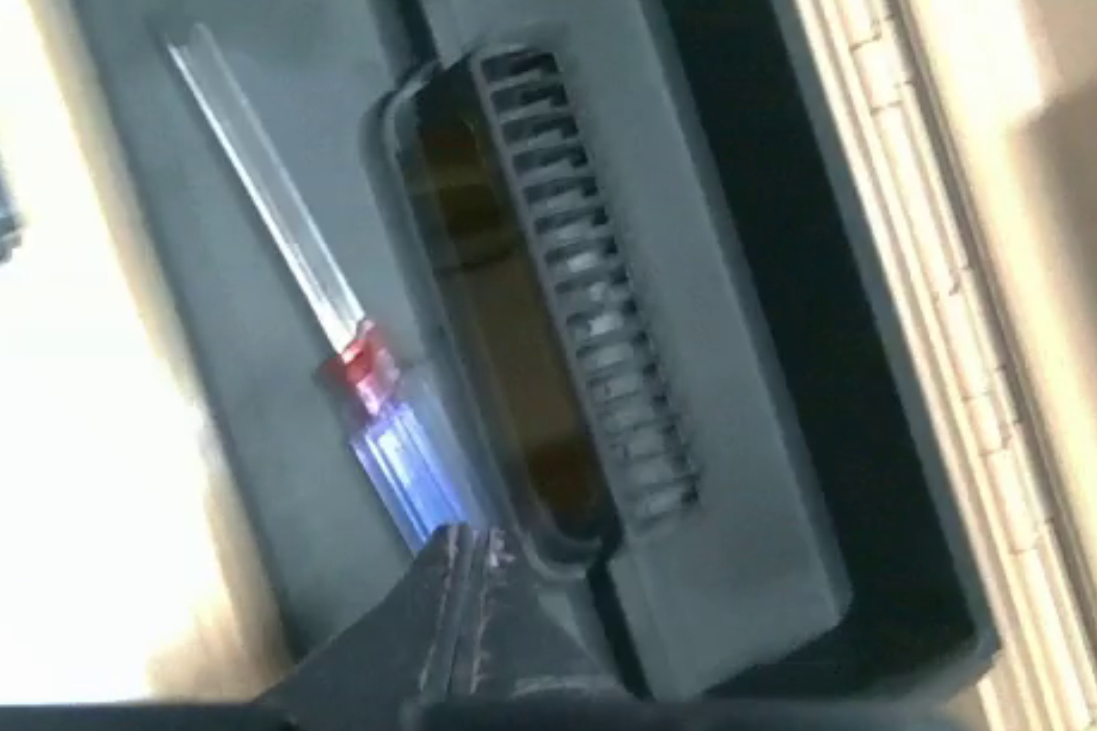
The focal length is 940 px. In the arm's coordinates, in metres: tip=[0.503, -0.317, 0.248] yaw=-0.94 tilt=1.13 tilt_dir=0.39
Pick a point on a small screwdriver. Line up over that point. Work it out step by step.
Small screwdriver: at (350, 373)
Spot straight below the gripper: (314, 575)
Offset right in the picture ≈ 0.004 m
Offset up in the picture ≈ 0.050 m
Picture right, in the arm's axes = (cos(yaw), sin(yaw)) = (cos(-0.94), sin(-0.94)) = (0.590, -0.808)
Picture up, in the arm's axes = (-sin(yaw), cos(yaw)) = (0.808, 0.590)
Move = offset right × picture right + offset up × picture up = 0.004 × (0.590, -0.808) + 0.050 × (0.808, 0.590) = (0.043, 0.026) m
New position = tip + move = (0.503, -0.317) + (0.043, 0.026) = (0.546, -0.291) m
Length of the move = √(0.043² + 0.026²) = 0.050 m
Lined up to begin with (within 0.02 m)? 0.050 ≥ 0.02, so no
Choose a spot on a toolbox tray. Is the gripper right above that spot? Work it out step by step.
Toolbox tray: at (553, 5)
Spot straight below the gripper: (314, 575)
Offset right in the picture ≈ 0.063 m
Offset up in the picture ≈ 0.174 m
Picture right, in the arm's axes = (cos(yaw), sin(yaw)) = (cos(-0.94), sin(-0.94)) = (0.590, -0.808)
Picture up, in the arm's axes = (-sin(yaw), cos(yaw)) = (0.808, 0.590)
Move = offset right × picture right + offset up × picture up = 0.063 × (0.590, -0.808) + 0.174 × (0.808, 0.590) = (0.178, 0.052) m
New position = tip + move = (0.503, -0.317) + (0.178, 0.052) = (0.681, -0.265) m
Length of the move = √(0.178² + 0.052²) = 0.185 m
Lined up (within 0.02 m)? 0.185 ≥ 0.02, so no
